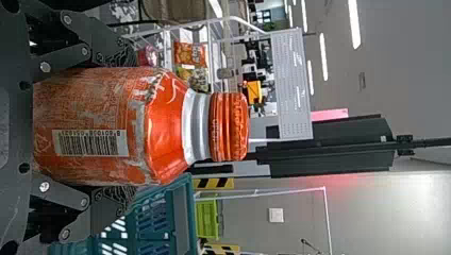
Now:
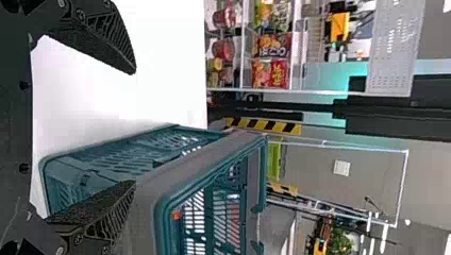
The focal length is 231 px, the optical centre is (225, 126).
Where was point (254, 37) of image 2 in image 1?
hidden
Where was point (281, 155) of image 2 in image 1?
[217, 211]
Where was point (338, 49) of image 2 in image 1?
[257, 110]
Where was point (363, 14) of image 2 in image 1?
[271, 82]
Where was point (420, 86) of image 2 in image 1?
[319, 129]
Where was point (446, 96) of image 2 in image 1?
[336, 135]
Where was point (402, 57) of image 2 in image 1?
[301, 108]
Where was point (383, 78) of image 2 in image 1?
[290, 125]
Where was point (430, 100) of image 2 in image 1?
[327, 140]
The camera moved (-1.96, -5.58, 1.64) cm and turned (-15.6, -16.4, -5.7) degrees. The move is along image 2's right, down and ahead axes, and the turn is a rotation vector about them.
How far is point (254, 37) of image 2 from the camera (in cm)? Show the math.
Match in image 1: hidden, so can't triangulate
Depth: about 135.8 cm
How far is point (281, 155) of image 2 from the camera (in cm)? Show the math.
Match in image 1: (217, 211)
Lens distortion: small
Corrected for the turn = (217, 211) rotated by (15.6, 16.4, 5.7) degrees = (278, 148)
Parallax in y = 148 - 155 = -7 px, too small to triangulate
Depth: about 201.3 cm
